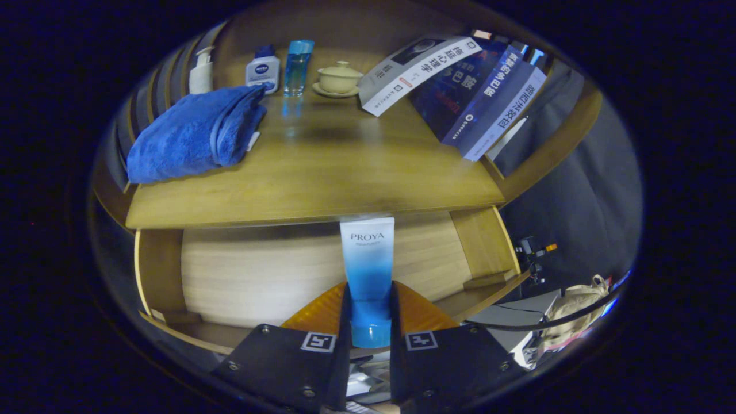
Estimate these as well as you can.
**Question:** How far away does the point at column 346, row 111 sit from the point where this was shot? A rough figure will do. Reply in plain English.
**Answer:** Close to 26 centimeters.

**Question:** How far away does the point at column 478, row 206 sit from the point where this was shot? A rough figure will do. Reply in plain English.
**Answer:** Close to 23 centimeters.

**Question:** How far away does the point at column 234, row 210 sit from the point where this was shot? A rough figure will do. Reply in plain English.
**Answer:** Close to 13 centimeters.

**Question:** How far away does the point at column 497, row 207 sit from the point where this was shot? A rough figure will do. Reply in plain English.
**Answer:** Close to 26 centimeters.

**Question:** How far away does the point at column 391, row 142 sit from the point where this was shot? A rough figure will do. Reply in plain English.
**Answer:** Close to 24 centimeters.

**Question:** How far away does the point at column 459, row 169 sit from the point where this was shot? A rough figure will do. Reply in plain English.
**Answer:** Close to 25 centimeters.

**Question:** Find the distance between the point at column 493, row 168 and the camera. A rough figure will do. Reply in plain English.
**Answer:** The point at column 493, row 168 sits about 26 centimeters away.

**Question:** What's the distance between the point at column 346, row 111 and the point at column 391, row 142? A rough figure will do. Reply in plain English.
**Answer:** Close to 11 centimeters.

